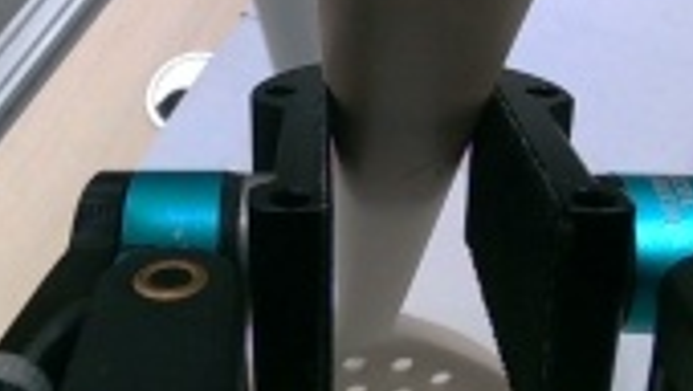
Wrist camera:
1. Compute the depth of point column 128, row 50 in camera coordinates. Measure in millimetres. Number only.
501
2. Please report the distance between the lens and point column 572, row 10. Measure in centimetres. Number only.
48.1
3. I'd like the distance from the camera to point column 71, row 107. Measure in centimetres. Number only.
48.9
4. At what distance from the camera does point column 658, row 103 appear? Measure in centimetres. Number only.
45.5
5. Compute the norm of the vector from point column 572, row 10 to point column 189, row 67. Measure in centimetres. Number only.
21.3
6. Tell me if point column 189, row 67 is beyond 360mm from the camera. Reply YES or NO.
YES.
